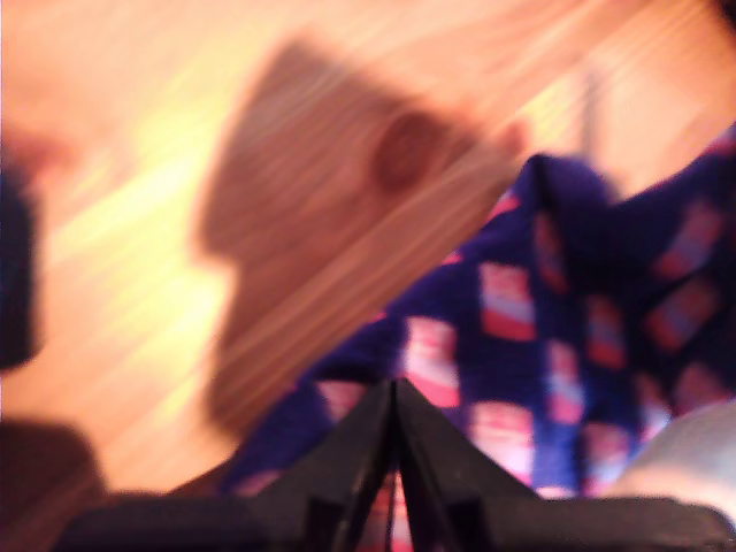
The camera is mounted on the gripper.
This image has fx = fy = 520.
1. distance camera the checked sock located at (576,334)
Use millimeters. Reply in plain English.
159 millimetres, roughly.
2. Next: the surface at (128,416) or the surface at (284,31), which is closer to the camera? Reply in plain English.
The nearer one is the surface at (128,416).
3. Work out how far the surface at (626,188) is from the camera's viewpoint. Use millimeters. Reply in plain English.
Somewhere near 195 millimetres.
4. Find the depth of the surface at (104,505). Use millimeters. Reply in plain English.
Estimated at 116 millimetres.
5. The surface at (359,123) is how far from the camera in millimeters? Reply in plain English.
Approximately 158 millimetres.
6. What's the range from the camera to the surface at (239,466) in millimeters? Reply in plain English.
I'd estimate 124 millimetres.
